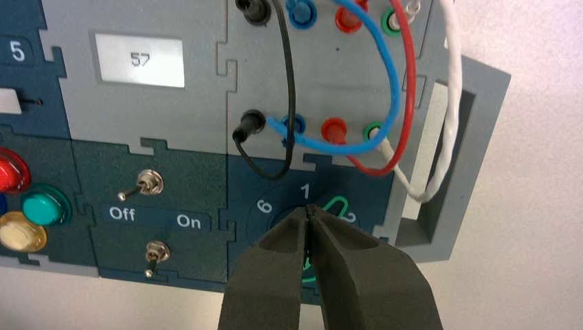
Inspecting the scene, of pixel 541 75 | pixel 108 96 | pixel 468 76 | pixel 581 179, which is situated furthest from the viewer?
pixel 581 179

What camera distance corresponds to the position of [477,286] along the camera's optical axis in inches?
11.78

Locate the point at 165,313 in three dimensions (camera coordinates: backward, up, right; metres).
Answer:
(-0.349, -0.182, -0.150)

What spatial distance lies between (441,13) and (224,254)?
0.190 m

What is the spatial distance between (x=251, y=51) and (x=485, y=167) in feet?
0.736

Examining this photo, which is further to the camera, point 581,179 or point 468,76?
point 581,179

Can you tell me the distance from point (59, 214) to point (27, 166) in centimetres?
3.7

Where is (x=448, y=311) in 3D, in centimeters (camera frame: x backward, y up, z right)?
(-31.4, -16.0, 17.2)

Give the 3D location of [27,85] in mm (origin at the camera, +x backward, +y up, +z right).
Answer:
(-170, 46, -154)

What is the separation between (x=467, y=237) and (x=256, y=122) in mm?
243

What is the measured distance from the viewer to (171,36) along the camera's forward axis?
15.5 cm

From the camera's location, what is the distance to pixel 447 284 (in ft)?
0.989

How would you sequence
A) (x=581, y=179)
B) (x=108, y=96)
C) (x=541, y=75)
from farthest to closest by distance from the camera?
1. (x=581, y=179)
2. (x=541, y=75)
3. (x=108, y=96)

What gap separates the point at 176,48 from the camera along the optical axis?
6.19 inches

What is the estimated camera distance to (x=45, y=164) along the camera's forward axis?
0.188 m

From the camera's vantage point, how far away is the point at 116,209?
19.6 cm

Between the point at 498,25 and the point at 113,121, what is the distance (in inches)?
10.80

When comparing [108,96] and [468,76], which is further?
[108,96]

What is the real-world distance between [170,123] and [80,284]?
29.8 cm

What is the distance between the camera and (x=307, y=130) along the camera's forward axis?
0.167 m

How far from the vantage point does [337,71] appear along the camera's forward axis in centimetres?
15.4

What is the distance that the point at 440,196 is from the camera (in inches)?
7.04

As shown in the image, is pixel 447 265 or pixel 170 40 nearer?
pixel 170 40
